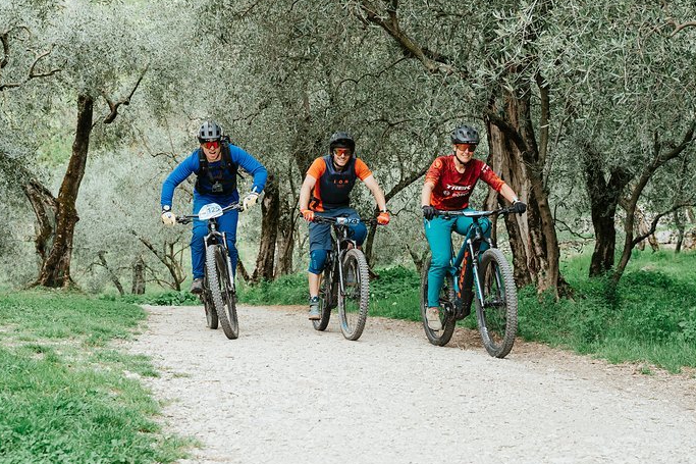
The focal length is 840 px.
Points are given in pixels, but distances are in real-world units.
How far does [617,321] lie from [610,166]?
7.50 m

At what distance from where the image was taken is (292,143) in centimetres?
1922

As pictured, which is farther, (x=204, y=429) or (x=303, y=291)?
(x=303, y=291)

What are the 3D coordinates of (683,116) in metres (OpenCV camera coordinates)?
(4.31, -1.48, 10.52)

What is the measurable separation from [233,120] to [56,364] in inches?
532

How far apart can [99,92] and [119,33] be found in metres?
1.71

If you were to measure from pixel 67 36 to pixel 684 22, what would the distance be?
1740 centimetres

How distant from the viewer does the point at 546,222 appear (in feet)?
41.3

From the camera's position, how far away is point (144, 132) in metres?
28.9

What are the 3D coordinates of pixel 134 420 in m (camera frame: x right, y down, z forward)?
(-1.37, 1.21, 5.51)

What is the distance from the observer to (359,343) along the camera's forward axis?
10298mm

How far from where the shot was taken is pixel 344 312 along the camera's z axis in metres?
10.6

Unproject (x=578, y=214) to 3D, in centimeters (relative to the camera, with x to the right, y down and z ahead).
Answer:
(696, -52, 2500)

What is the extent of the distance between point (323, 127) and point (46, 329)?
31.3 ft

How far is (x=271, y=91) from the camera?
57.3 ft

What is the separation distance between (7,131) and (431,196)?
14.9 m

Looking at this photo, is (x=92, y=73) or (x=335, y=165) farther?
(x=92, y=73)

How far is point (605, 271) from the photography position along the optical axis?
19745 millimetres

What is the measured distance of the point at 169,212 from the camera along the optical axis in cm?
1043

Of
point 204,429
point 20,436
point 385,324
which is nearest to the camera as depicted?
point 20,436

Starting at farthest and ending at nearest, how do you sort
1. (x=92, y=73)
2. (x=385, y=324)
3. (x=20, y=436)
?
(x=92, y=73), (x=385, y=324), (x=20, y=436)

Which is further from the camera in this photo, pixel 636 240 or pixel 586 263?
pixel 586 263

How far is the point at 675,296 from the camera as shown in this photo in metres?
14.0
